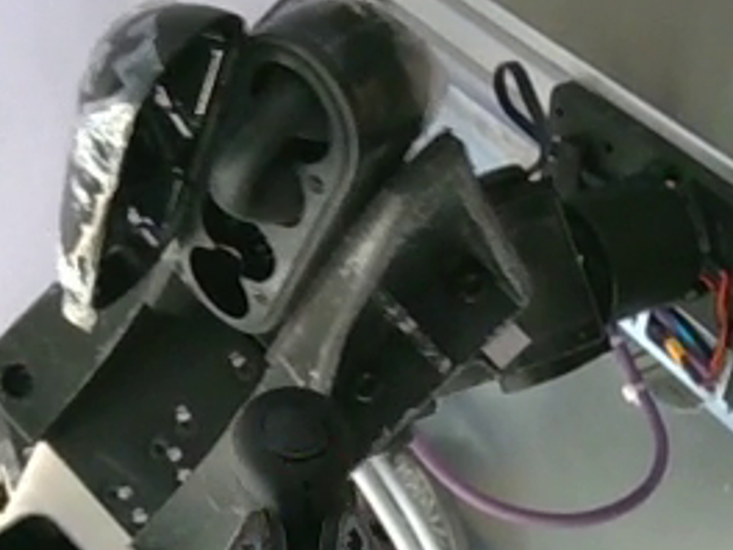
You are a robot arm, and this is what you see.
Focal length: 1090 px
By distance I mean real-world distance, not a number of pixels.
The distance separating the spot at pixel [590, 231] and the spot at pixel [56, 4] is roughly 350 mm.
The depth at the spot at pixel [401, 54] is 148 mm.
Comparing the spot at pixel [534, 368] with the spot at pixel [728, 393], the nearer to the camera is the spot at pixel [534, 368].
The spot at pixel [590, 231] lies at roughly 476 mm from the camera.
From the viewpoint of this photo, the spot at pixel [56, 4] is 642 mm away.
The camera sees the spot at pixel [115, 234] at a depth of 162 mm.
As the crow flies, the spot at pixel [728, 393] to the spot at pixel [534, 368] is 144 mm.
